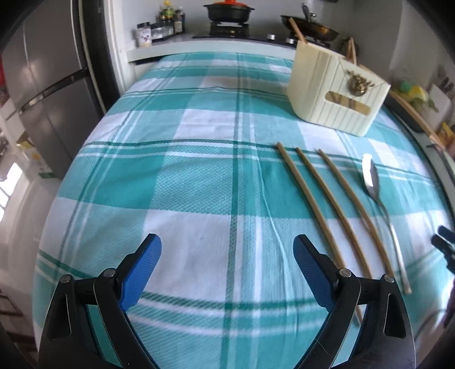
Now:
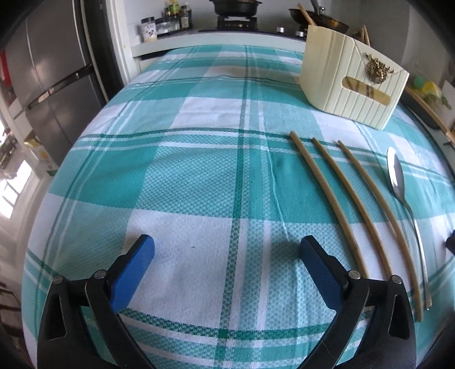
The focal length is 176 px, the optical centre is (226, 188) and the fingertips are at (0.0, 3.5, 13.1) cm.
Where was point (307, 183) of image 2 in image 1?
[290, 186]
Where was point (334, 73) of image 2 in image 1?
[318, 88]
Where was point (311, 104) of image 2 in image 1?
[297, 115]
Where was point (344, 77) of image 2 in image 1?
[327, 92]
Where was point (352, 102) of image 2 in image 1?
[334, 114]
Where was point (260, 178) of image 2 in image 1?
[252, 182]
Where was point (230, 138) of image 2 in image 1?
[226, 149]
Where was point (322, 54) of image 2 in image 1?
[308, 70]
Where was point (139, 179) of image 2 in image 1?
[151, 184]
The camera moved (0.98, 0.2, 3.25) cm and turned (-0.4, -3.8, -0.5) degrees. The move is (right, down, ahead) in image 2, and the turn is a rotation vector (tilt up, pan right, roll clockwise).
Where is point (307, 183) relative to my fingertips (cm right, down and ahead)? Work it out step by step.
In image 1: (290, 186)
Lens distortion: small
Corrected for the turn = (290, 186) rotated by (0.4, 3.8, 0.5) degrees = (304, 185)
Parallax in x = 304 - 307 = -3 px, too small to triangulate
Estimated depth ~ 13.6 cm
Right of the camera ~ 6.8 cm
Down from the camera ~ -0.4 cm
From the fingertips = (right, down, depth) - fingertips = (6.8, -0.4, 13.6) - (0.0, 3.5, 13.1) = (6.8, -3.9, 0.5) cm
Would closing now pinch that exact spot? no
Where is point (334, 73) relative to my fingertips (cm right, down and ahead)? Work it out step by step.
In image 1: (318, 88)
Lens distortion: too large to triangulate
Estimated depth ~ 15.4 cm
Right of the camera ~ 13.6 cm
Down from the camera ~ -14.5 cm
From the fingertips = (right, down, depth) - fingertips = (13.6, -14.5, 15.4) - (0.0, 3.5, 13.1) = (13.6, -18.0, 2.3) cm
Would closing now pinch that exact spot? no
